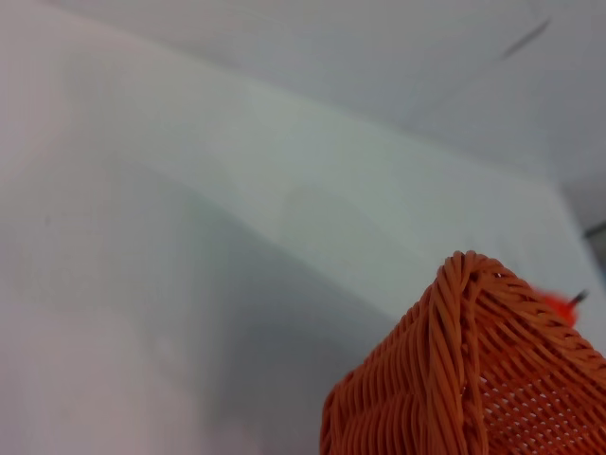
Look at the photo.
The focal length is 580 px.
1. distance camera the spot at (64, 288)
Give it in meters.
0.258 meters
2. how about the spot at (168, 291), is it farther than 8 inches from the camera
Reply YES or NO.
YES
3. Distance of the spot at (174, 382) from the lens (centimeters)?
27.5 centimeters
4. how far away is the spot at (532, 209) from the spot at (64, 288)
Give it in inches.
27.2 inches
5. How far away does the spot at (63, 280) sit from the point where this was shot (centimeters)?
25.9 centimeters
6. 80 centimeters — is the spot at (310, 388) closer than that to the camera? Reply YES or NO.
YES
